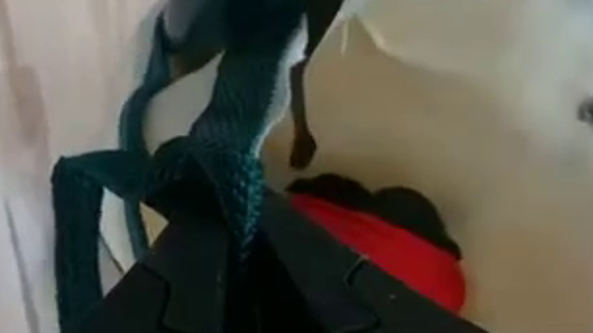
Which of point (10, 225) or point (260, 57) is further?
point (10, 225)

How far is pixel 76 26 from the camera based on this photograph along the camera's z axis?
9.75 inches

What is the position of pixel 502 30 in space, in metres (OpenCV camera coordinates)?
(0.059, -0.040, 0.193)

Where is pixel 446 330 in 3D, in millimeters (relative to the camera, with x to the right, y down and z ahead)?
(14, 15, 65)

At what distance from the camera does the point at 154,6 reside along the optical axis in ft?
0.833

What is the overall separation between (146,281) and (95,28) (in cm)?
20.4

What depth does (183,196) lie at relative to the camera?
96mm

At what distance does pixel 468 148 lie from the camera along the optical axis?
0.216 meters

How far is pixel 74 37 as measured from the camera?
0.247 metres

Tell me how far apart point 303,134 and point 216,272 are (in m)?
0.152

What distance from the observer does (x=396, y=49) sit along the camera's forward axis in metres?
0.201

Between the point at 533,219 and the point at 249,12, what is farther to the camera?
the point at 533,219

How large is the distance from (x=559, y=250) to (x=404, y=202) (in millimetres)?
48

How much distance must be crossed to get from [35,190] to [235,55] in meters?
0.167

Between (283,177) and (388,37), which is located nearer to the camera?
(388,37)

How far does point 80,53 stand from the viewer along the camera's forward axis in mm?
248

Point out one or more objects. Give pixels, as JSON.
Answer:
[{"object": "dark green loop handle", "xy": [233, 132]}]

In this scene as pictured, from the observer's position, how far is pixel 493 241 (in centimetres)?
22.5
